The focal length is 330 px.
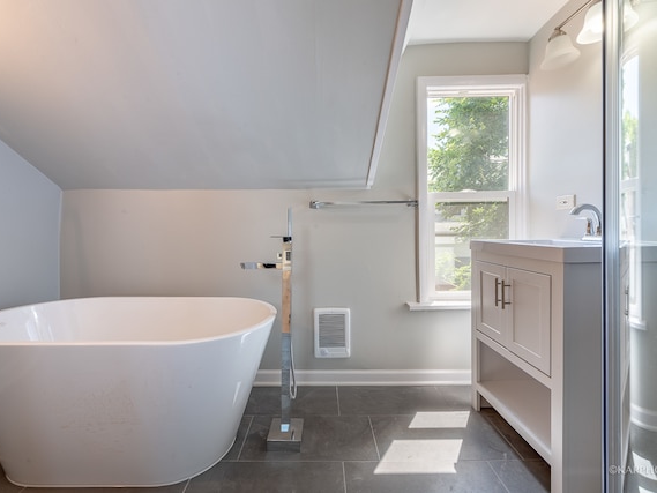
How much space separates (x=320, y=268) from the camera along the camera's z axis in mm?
2144

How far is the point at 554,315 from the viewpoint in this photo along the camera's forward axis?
3.87 ft

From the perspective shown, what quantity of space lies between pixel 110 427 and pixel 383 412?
1.26 metres

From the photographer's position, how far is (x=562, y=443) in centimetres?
114

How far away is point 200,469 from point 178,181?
5.01 ft

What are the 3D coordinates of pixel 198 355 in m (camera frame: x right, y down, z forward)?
(-0.46, 0.39, 1.19)

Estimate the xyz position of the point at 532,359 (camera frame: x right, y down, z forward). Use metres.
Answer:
(0.81, 0.45, 1.31)

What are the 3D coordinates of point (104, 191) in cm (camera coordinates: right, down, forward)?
(-142, -35, 214)

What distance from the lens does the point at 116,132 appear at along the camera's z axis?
5.49ft

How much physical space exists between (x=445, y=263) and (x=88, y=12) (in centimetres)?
212

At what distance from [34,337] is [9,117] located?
109 centimetres

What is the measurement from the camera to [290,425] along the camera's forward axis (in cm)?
161

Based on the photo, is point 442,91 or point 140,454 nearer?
point 140,454

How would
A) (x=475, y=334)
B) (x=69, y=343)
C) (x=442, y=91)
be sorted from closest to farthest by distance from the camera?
(x=69, y=343) → (x=475, y=334) → (x=442, y=91)

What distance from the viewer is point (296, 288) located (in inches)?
84.2

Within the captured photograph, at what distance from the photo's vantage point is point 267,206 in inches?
83.7

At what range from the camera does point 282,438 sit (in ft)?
4.94

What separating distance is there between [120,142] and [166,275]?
2.73 ft

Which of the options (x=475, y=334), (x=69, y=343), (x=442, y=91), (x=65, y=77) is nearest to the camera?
(x=69, y=343)

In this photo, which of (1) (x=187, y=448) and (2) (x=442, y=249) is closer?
(1) (x=187, y=448)

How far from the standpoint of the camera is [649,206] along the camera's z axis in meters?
1.09

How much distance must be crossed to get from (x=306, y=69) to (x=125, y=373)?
1.31m

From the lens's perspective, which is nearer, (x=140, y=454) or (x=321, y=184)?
(x=140, y=454)
